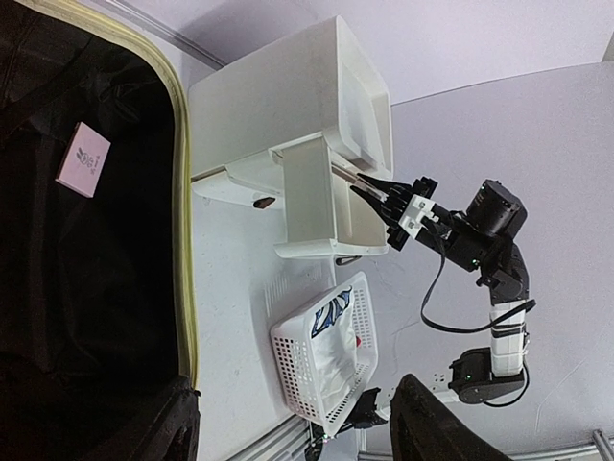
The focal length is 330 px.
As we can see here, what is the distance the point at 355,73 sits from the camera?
51.6cm

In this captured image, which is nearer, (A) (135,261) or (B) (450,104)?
(A) (135,261)

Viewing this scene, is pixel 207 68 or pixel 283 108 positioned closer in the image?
pixel 283 108

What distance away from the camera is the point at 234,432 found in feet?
1.510

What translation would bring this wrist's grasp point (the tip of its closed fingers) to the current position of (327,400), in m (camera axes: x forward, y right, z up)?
(0.507, 0.059, -0.300)

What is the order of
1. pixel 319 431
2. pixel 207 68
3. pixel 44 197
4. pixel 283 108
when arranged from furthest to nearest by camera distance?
pixel 319 431 > pixel 207 68 > pixel 283 108 > pixel 44 197

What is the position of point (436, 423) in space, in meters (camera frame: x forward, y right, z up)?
(0.064, 0.033, -0.047)

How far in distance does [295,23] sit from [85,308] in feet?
1.878

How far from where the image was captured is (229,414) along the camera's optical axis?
46.3 cm

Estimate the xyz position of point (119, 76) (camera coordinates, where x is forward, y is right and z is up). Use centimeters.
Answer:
(31.7, -21.0, 17.5)

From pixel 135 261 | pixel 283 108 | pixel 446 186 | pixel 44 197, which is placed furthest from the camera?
pixel 446 186

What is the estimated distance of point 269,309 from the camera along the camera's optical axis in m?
0.612

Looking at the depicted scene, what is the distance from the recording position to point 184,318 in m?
0.299

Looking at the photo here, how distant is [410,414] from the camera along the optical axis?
3.09 inches

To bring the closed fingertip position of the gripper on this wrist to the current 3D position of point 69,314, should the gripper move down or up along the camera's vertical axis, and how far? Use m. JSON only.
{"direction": "down", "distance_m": 0.040}

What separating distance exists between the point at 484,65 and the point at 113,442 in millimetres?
937

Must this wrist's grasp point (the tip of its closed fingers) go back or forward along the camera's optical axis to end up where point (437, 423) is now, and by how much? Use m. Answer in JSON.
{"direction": "back", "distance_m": 0.029}

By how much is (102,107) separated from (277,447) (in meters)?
0.630

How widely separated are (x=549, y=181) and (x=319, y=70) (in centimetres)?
68.2

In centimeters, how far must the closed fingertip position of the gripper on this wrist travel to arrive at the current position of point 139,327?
28.4

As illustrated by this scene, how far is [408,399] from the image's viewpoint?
0.268 ft

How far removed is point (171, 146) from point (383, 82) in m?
0.426

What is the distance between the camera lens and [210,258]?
49.9 cm

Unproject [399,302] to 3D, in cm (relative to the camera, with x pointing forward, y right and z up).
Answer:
(84.5, 27.2, -20.6)

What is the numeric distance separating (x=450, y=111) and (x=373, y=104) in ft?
1.152

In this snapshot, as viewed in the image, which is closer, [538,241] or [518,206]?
[518,206]

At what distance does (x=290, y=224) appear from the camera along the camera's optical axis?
1.326 feet
